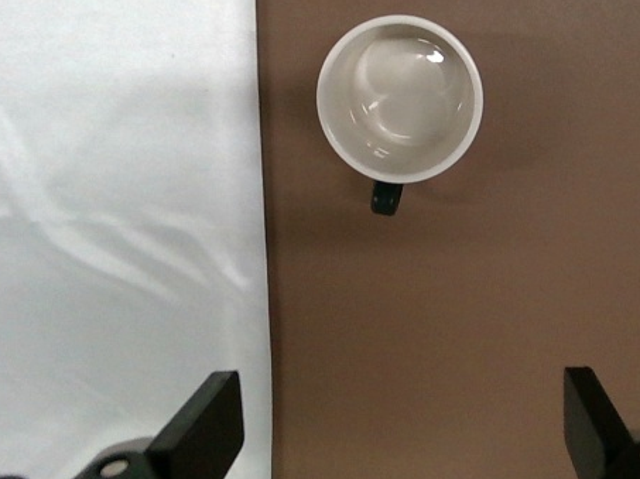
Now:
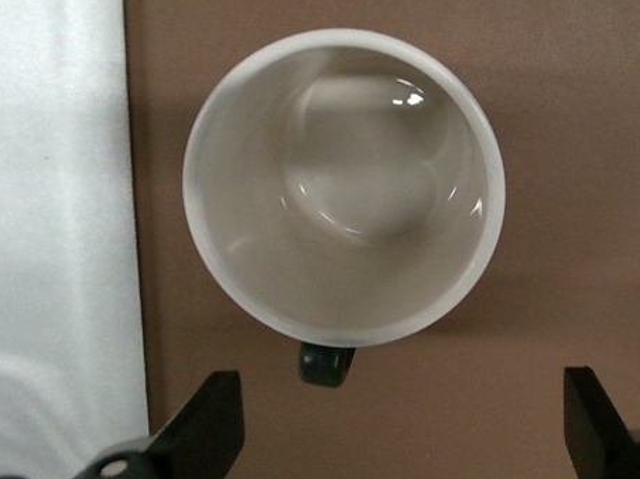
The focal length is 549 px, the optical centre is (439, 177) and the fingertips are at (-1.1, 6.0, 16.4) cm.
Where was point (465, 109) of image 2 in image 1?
[465, 61]
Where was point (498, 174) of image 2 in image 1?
[479, 98]
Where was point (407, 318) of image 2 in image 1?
[429, 168]
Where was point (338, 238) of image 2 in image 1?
[387, 139]
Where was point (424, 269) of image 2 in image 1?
[439, 152]
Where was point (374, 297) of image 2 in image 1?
[410, 165]
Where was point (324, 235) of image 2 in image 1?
[379, 138]
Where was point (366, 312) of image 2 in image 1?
[407, 169]
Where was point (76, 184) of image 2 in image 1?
[226, 108]
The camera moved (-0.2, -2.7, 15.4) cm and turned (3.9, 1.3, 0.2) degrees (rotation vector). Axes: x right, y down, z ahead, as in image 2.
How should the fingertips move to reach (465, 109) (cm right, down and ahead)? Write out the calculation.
Match in image 1: (465, 61)
Lens distortion: small, but there's too little parallax to triangulate reliably
Depth ≈ 17.0 cm
Right of the camera = (x - centre x) · depth / focal length = (465 - 439) · 17.0 / 549 = 0.8 cm
Down from the camera = (y - centre y) · depth / focal length = (109 - 177) · 17.0 / 549 = -2.1 cm
Offset = (right, down, depth) - fingertips = (0.8, -2.1, 17.0) - (-1.1, 6.0, 16.4) = (1.9, -8.1, 0.6) cm
Would closing now pinch that exact spot? no
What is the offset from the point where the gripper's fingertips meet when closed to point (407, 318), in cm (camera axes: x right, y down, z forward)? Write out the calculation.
Match in image 1: (429, 168)
Lens distortion: small
Without the rotation = (429, 168) rotated by (-3.9, -1.3, -0.2) degrees = (417, 205)
Shift in y = 205 - 318 = -113 px
Pixels from centre = 205 - 177 = 28 px
Depth = (focal length · move down - pixels from centre · move ahead) / shift = (549 · (-2.7) - 28 · 15.4) / (-113) = (-1482.3 - 431.2) / (-113) = -1913.5 / (-113) = 16.9 cm
Right of the camera = (x - centre x) · depth / focal length = (407 - 439) · 16.9 / 549 = -1.0 cm
Down from the camera = (y - centre y) · depth / focal length = (318 - 177) · 16.9 / 549 = 4.3 cm
Offset = (right, down, depth) - fingertips = (-1.0, 4.3, 16.9) - (-1.1, 6.0, 16.4) = (0.1, -1.7, 0.5) cm
Would closing now pinch that exact spot? maybe
